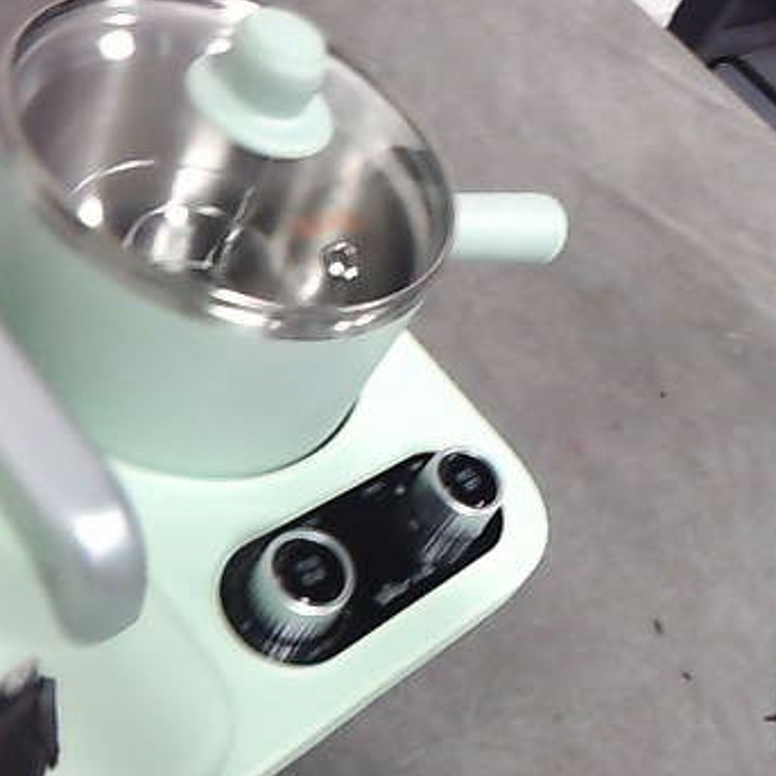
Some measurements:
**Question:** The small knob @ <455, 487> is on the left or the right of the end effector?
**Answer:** From what I can see, right.

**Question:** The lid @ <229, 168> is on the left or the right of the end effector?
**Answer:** From what I can see, left.

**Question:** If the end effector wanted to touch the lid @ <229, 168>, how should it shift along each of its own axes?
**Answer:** The gripper should go 66 mm left, 40 mm up and 250 mm forward.

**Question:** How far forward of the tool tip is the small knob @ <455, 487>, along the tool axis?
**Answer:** 267 mm from the fingertips.

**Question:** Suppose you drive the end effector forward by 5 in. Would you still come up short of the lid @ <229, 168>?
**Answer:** Yes

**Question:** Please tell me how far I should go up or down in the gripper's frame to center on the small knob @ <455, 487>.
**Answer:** It's 82 mm down in the gripper's frame.

